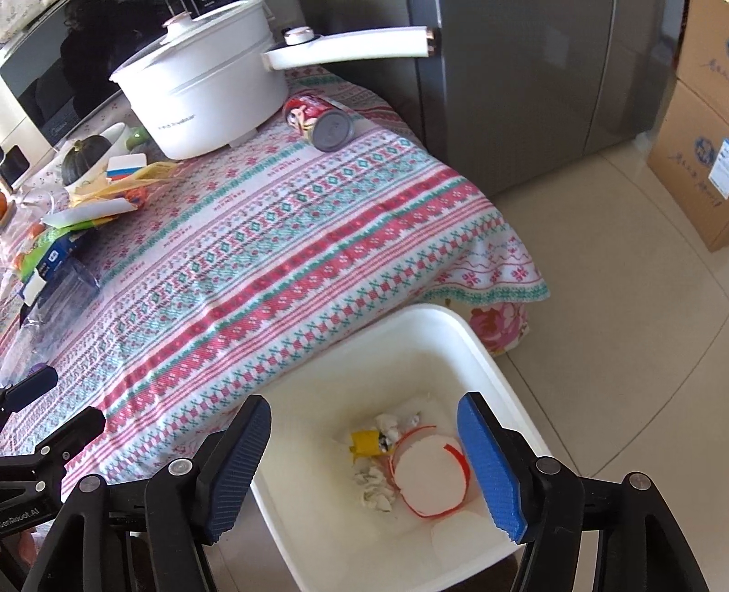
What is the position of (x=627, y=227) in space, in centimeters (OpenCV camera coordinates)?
(59.0, -17.7, 55.5)

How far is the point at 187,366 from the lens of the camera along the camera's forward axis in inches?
9.46

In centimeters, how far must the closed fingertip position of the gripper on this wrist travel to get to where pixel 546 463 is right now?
7.5

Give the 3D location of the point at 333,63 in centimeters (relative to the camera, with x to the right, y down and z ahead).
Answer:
(-7.4, -55.4, 59.9)

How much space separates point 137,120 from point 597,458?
3.361ft

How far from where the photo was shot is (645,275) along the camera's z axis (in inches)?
19.89

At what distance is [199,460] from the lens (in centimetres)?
7.6

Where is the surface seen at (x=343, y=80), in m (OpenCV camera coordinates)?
(-0.047, -0.471, 0.570)

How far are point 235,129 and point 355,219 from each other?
0.239m

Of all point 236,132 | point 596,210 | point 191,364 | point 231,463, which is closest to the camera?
point 231,463

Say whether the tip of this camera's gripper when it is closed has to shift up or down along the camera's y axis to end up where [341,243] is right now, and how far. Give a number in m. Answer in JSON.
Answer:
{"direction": "up", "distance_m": 0.088}

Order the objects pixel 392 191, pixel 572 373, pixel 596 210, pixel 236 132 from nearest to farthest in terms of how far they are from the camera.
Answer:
pixel 392 191 < pixel 236 132 < pixel 572 373 < pixel 596 210

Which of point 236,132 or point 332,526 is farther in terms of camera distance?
point 236,132

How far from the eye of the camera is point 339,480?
404 mm

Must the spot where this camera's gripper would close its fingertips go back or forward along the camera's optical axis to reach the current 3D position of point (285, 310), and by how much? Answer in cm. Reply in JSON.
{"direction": "forward", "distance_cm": 11.9}

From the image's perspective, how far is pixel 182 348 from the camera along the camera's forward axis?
0.820 feet

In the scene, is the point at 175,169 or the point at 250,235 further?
the point at 175,169

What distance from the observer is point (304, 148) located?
35.1 cm

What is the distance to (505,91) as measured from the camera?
0.395 metres

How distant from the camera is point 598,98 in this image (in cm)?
46.9

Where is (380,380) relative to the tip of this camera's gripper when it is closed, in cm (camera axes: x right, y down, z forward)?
(1.5, 4.8, 23.3)

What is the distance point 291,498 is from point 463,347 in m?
0.209

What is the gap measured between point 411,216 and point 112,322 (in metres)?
0.330

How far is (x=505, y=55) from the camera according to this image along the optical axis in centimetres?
33.9

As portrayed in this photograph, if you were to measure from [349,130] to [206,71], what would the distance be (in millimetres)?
191

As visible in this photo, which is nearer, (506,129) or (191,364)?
(191,364)

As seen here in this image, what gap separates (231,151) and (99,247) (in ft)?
0.782
